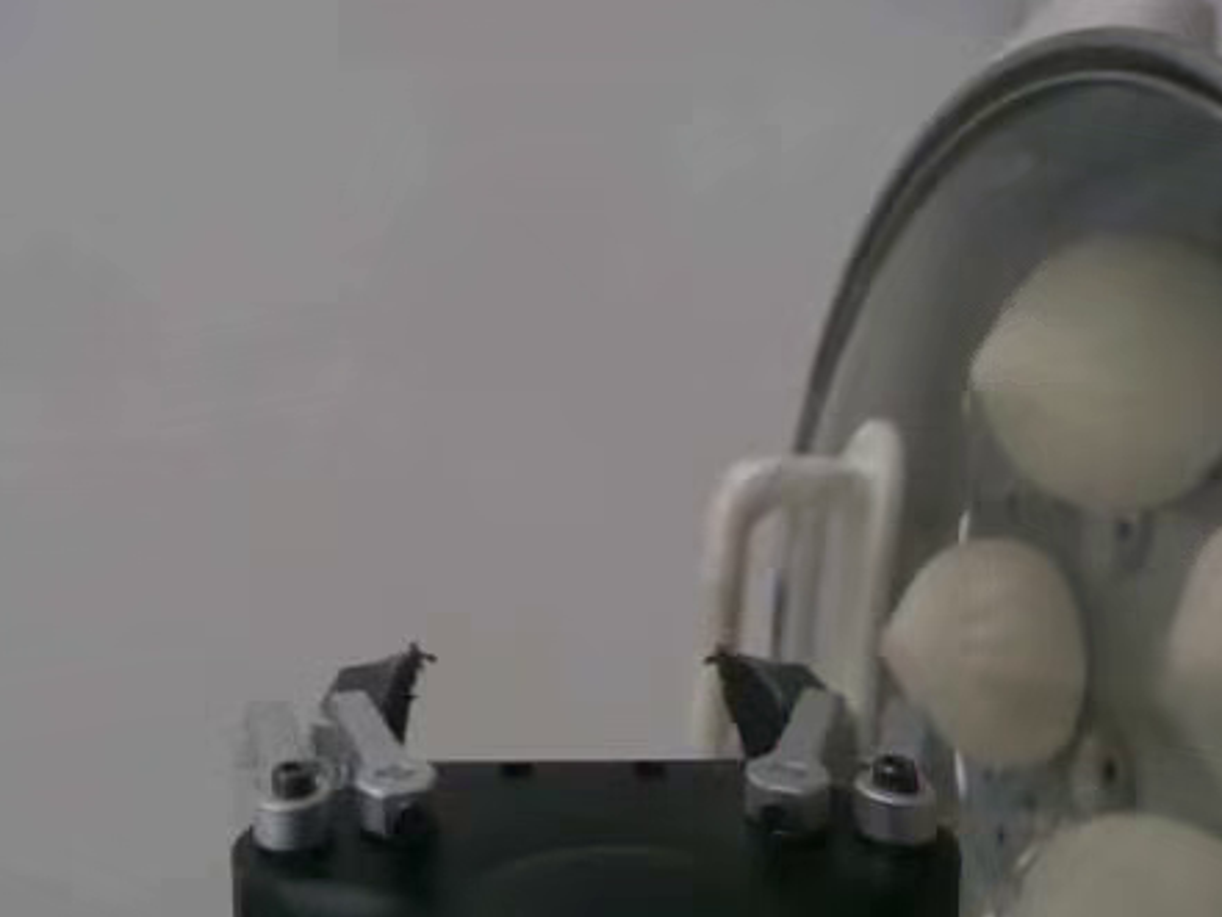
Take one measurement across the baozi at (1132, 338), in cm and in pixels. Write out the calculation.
Physical span ~ 7.8 cm
Edge pixels: (1055, 494), (1180, 244)
Span in the image = sqrt((1180 - 1055)**2 + (494 - 244)**2) = 280 px
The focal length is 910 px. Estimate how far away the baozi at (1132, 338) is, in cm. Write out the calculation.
Depth = focal length * physical span / span in the image = 910 * 7.8 / 280 = 25.4 cm
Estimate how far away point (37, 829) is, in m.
0.53
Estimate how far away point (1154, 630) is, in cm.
26.0
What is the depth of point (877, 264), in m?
0.30
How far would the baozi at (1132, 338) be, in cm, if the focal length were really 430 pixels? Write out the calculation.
Depth = focal length * physical span / span in the image = 430 * 7.8 / 280 = 12.0 cm
